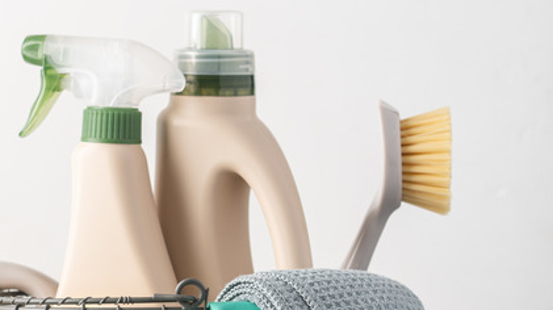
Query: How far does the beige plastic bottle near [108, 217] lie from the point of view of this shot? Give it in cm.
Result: ~86.1 centimetres
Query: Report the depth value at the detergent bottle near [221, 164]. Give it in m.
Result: ~0.877 metres
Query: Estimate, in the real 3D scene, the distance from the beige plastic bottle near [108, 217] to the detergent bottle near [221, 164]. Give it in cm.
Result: ~7.1 centimetres
